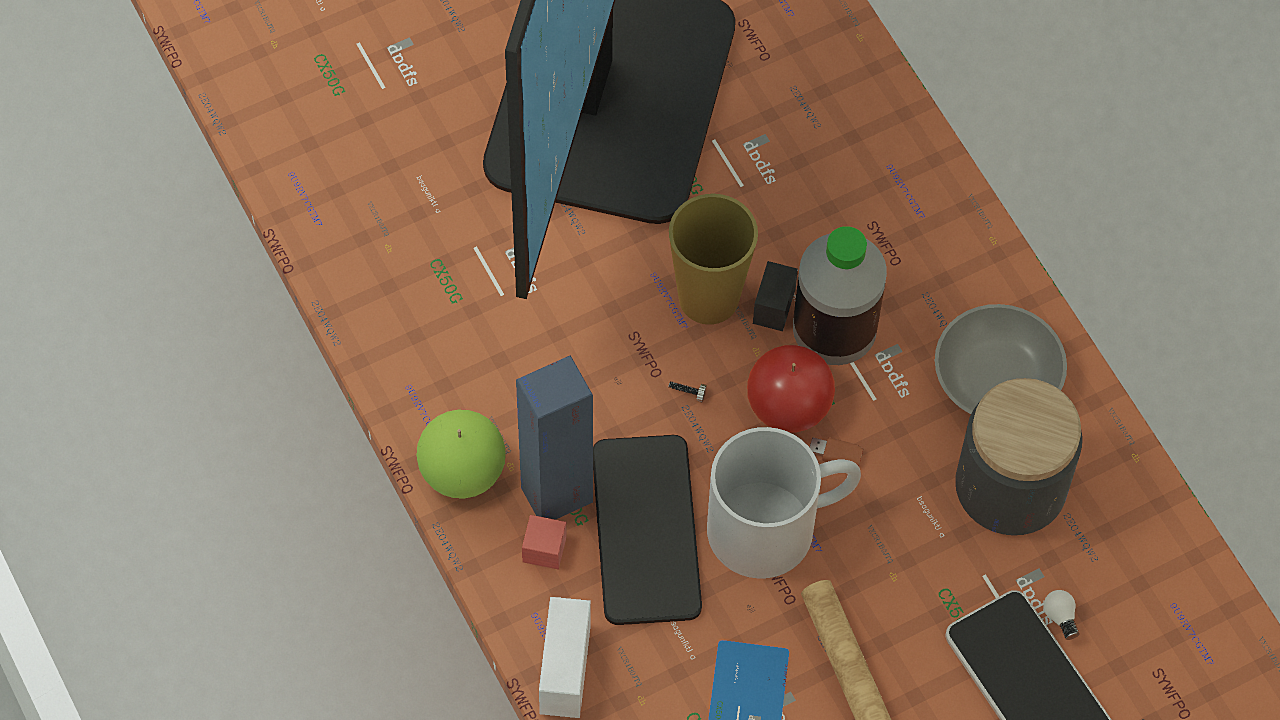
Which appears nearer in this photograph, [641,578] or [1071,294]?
[641,578]

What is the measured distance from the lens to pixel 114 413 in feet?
10.498

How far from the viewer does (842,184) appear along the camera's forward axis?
2.609 meters

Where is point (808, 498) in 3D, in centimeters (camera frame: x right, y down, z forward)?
(12.8, 10.5, 244.8)

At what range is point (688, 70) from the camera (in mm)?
2645

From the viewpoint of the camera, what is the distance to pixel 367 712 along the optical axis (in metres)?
3.061

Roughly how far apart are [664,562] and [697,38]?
18.55 inches

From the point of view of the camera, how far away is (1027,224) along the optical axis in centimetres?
331.1

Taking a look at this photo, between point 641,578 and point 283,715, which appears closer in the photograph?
point 641,578

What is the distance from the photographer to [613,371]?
253.0cm

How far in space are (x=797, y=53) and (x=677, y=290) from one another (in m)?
0.256

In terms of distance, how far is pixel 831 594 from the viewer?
242.1 cm

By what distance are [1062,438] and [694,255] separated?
0.342 m

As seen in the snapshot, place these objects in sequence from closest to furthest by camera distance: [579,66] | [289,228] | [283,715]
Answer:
1. [579,66]
2. [289,228]
3. [283,715]

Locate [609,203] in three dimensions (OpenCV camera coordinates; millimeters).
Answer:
(-25, -126, 2587)

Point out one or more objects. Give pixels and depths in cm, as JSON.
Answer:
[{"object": "bulb", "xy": [1062, 612], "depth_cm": 242.0}, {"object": "block", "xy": [544, 542], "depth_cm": 243.2}]

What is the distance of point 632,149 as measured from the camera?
2610 millimetres

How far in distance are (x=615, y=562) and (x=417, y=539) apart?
723mm
